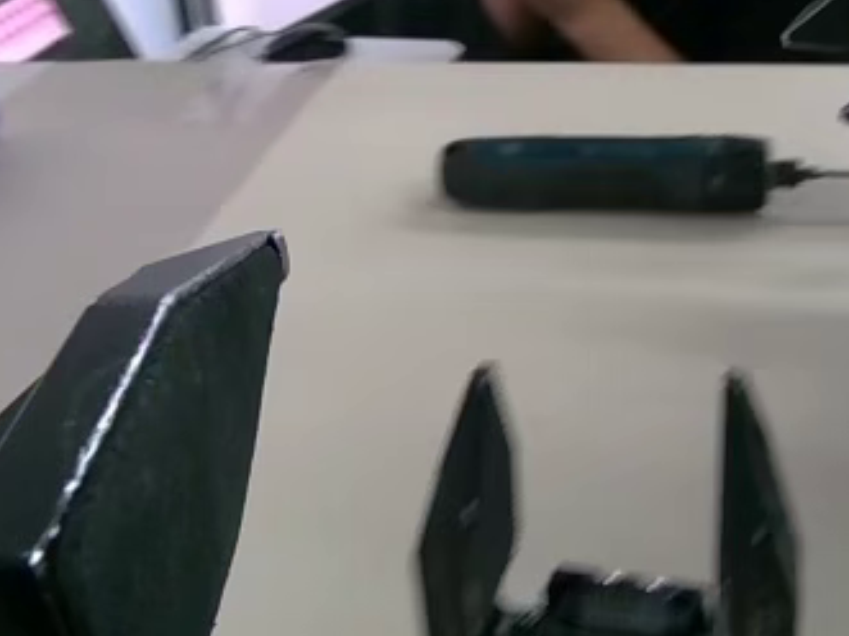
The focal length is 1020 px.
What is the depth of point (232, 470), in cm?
8.6
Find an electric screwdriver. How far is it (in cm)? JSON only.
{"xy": [488, 173], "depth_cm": 51.8}
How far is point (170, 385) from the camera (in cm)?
7.4
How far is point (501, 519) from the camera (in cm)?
20.0
